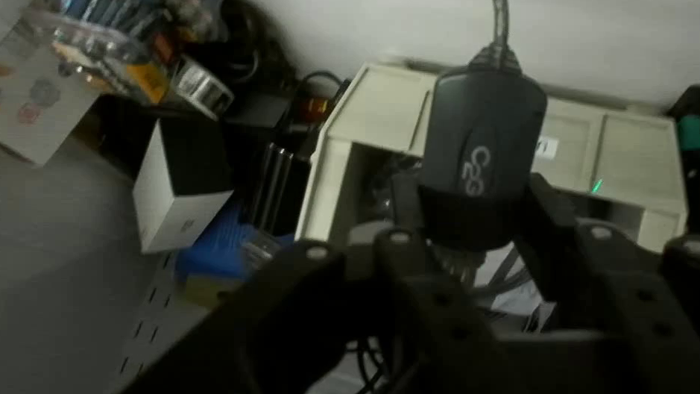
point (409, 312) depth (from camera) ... 93 mm.
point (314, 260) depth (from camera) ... 116 mm.
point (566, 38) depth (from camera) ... 309 mm.
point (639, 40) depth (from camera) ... 293 mm.
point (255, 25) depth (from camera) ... 402 mm.
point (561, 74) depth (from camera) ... 340 mm.
